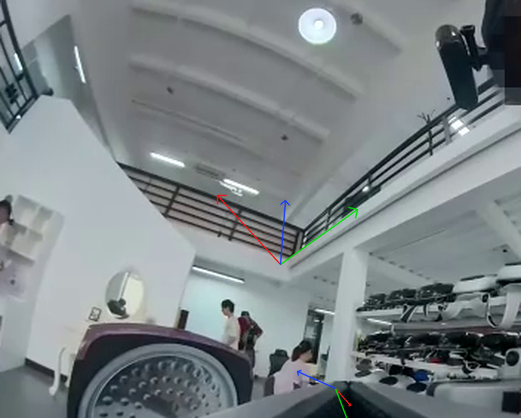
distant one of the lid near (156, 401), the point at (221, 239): The point at (221, 239)
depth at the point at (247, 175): 831 cm
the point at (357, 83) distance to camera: 465 cm
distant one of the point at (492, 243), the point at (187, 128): The point at (187, 128)
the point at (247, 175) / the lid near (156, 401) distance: 820 cm
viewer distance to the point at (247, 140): 696 cm
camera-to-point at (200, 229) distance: 489 cm
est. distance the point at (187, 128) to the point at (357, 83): 493 cm
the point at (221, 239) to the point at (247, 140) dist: 347 cm
